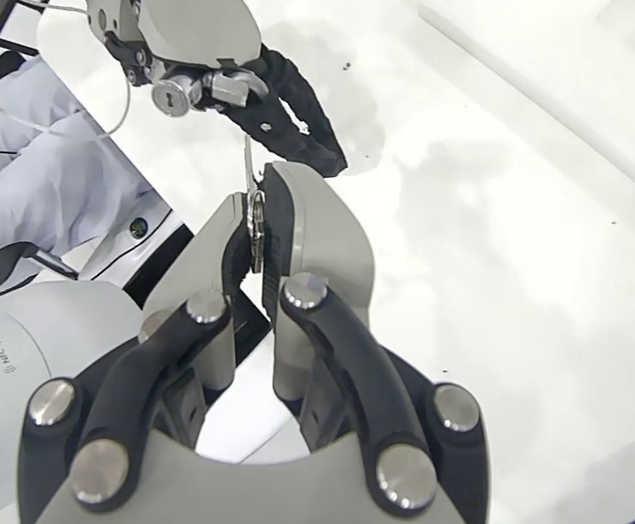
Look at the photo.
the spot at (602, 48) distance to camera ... 13.8 inches
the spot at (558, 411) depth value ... 18.0 inches
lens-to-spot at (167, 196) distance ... 21.3 inches
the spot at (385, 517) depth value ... 2.4 inches
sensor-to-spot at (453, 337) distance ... 18.6 inches
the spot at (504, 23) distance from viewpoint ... 14.3 inches
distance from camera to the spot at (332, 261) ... 4.0 inches
